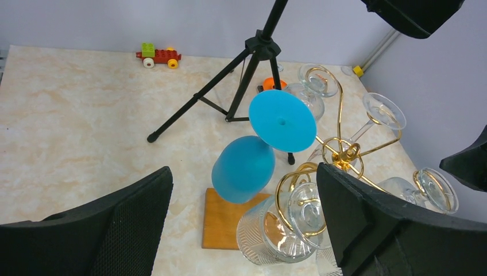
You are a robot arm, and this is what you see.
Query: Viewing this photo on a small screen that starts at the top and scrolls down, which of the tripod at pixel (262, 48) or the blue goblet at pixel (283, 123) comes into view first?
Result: the tripod
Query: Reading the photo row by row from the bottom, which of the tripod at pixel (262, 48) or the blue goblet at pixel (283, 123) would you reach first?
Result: the blue goblet
